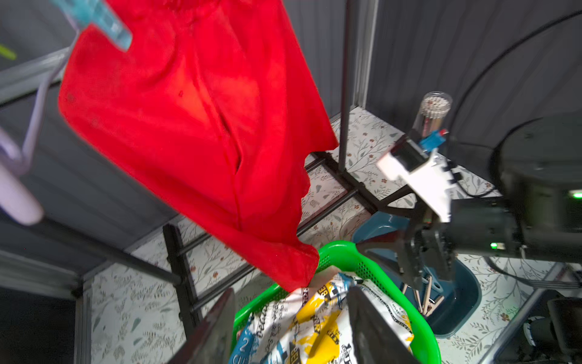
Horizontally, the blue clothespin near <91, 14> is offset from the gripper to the left.
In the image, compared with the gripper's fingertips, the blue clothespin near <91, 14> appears higher.
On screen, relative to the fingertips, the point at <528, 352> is lower.
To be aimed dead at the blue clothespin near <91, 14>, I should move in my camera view up.
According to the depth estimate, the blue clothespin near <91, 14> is 4.9 inches from the camera.
